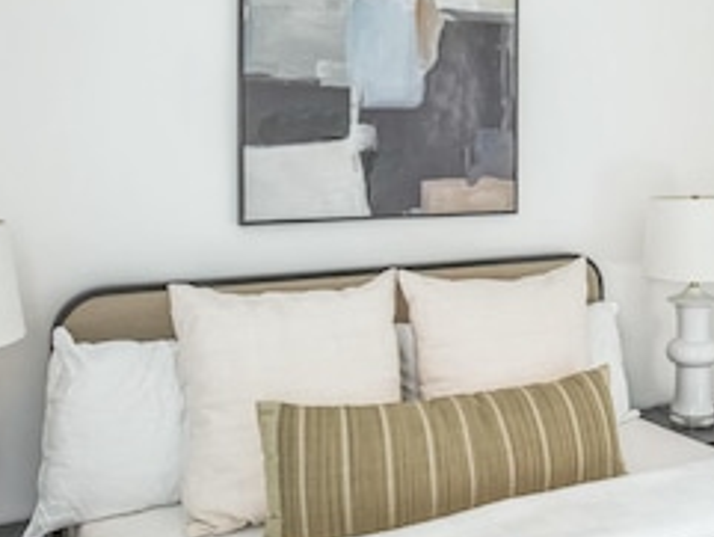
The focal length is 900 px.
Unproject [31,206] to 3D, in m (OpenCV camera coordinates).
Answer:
(-0.78, -0.17, 2.51)

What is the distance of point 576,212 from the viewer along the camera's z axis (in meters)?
3.07

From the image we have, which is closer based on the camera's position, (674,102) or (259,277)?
(259,277)

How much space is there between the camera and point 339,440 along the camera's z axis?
2.01 meters

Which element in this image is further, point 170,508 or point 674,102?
point 674,102

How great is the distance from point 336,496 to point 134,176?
1085 millimetres

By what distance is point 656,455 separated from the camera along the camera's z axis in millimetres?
2458

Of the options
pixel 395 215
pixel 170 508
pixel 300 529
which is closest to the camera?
pixel 300 529

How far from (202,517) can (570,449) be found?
2.68 ft

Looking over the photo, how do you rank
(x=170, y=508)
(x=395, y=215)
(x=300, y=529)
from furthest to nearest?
(x=395, y=215), (x=170, y=508), (x=300, y=529)

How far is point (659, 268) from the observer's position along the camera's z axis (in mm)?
2816

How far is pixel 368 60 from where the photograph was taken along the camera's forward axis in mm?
2714

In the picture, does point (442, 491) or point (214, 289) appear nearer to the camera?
point (442, 491)

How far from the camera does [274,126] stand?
2649mm

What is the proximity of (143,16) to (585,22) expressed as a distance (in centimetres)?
144

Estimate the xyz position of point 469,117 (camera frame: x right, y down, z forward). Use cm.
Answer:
(36, -48, 286)

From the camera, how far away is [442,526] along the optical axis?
188 cm

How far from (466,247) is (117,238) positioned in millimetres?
1018

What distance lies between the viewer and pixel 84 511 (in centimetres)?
229

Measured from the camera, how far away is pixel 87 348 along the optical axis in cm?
237

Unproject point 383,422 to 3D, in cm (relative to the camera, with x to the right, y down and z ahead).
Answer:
(7, 33, 205)

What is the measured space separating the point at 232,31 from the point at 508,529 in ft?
5.09

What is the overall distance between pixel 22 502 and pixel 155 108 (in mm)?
1043
